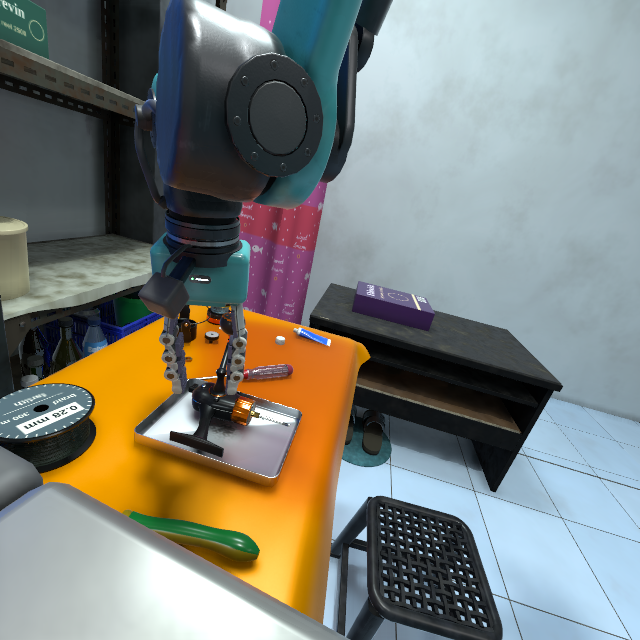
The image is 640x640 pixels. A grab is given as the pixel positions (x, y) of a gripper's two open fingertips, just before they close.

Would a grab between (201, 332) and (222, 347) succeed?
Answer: Yes

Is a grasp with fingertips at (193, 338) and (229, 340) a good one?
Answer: No

